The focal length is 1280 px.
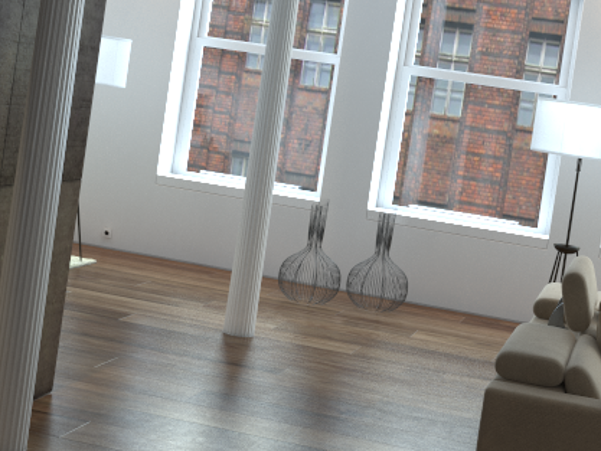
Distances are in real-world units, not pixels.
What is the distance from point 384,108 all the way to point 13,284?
549 cm

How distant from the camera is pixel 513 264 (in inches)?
387

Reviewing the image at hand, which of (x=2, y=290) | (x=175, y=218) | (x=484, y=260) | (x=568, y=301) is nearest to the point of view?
(x=2, y=290)

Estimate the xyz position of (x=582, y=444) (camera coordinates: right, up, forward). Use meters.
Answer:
(1.01, -0.78, 4.60)

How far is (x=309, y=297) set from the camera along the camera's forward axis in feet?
31.8

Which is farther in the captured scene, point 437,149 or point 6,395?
point 437,149

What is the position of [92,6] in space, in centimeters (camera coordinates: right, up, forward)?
(-93, 99, 575)

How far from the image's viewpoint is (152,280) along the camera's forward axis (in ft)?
31.1

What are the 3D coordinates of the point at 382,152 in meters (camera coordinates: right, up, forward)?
(0.67, 0.60, 10.31)

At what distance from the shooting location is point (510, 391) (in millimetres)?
4677

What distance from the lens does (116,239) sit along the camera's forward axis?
1070 centimetres

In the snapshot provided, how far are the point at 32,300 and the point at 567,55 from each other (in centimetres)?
606

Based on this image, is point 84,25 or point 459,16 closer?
point 84,25

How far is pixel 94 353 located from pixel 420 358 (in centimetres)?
213

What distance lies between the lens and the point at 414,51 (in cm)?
1028

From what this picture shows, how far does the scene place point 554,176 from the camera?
10013mm

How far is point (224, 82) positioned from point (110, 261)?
5.91 ft

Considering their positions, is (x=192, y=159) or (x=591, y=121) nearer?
(x=591, y=121)

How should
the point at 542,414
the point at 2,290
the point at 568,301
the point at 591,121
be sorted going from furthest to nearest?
1. the point at 591,121
2. the point at 568,301
3. the point at 2,290
4. the point at 542,414

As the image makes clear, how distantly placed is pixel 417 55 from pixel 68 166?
503cm

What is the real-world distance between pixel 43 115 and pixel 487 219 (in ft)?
19.1

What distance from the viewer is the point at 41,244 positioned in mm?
5014

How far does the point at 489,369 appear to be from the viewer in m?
7.94
